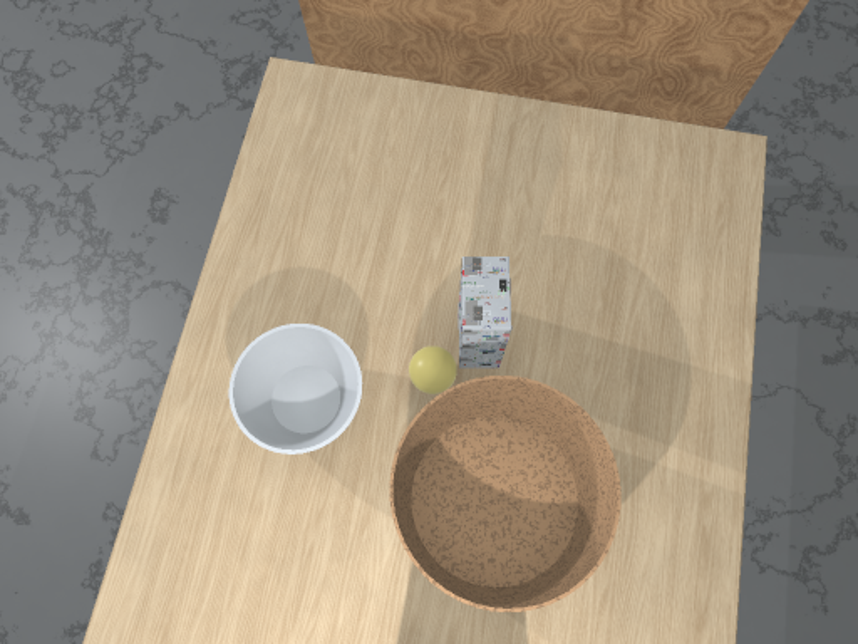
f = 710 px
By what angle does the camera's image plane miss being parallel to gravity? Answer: approx. 72°
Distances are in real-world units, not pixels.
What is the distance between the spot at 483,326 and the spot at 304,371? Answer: approx. 10.3 inches
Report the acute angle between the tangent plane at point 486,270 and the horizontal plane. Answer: approx. 0°
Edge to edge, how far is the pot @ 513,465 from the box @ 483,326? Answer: approx. 1.7 inches
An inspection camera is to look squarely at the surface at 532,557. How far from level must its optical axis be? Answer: approx. 90°
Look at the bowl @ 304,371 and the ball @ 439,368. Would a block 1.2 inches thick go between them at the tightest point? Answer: yep
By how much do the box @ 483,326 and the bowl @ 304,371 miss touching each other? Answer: approx. 4.5 inches
